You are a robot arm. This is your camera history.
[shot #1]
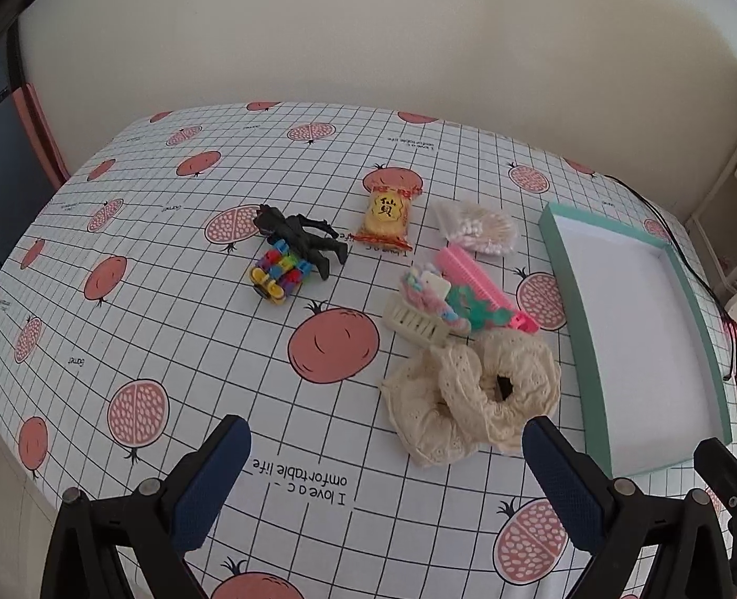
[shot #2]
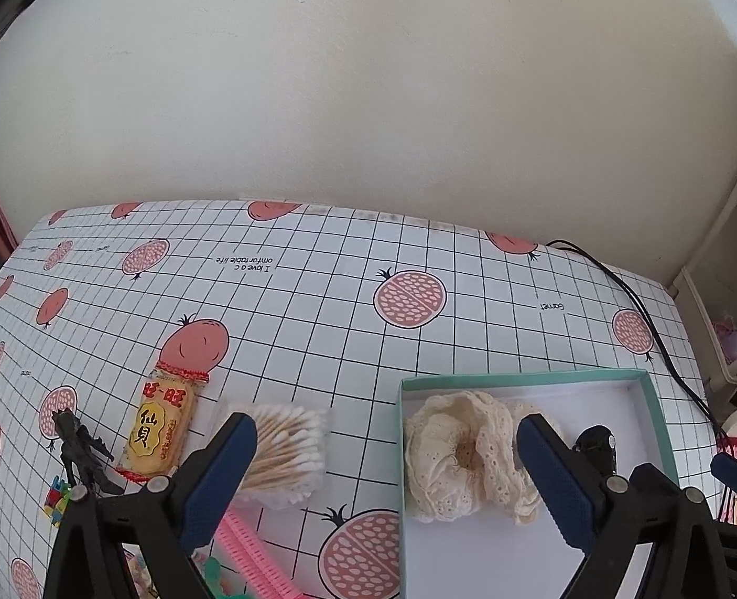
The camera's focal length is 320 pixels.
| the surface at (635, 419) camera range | 0.19 meters. |
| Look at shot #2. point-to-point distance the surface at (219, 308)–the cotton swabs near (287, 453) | 0.15 meters. |
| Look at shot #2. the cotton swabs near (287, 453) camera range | 0.16 meters. |
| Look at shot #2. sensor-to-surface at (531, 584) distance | 0.12 meters. |
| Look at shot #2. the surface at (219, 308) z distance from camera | 0.26 meters. |
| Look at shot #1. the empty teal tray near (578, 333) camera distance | 0.23 meters. |
